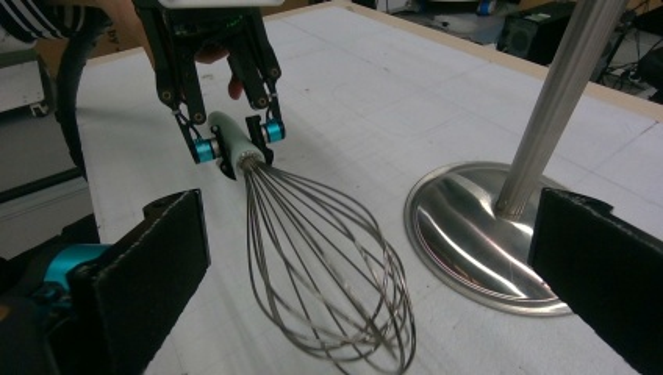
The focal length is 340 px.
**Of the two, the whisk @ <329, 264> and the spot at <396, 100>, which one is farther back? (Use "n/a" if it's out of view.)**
the spot at <396, 100>

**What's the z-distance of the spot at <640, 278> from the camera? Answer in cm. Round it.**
roughly 6 centimeters

